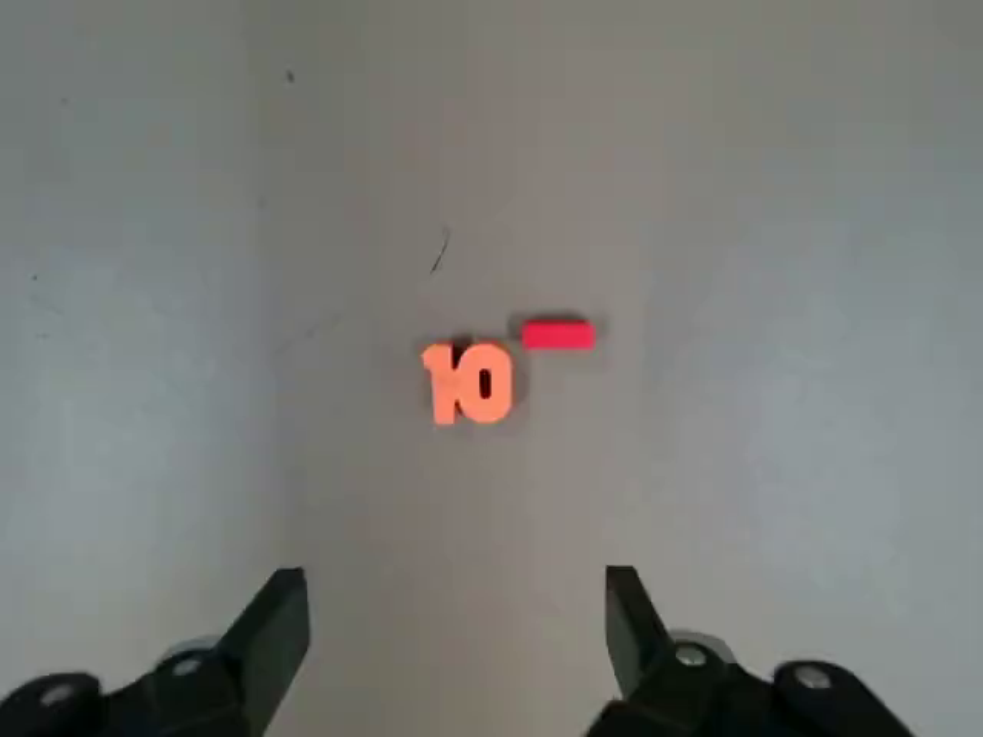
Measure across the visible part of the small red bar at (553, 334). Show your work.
True size ≈ 3.2 cm
Edges: (522, 334), (595, 334)
Size in pixels = 595 − 522 = 73 px
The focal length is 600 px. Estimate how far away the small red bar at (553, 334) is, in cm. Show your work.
Depth = focal length × true size ÷ size in pixels = 600 × 3.2 ÷ 73 = 26.3 cm
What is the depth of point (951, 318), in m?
0.262
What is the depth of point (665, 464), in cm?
28.3
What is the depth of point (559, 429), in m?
0.282
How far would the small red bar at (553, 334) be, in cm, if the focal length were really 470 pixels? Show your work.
Depth = focal length × true size ÷ size in pixels = 470 × 3.2 ÷ 73 = 20.6 cm
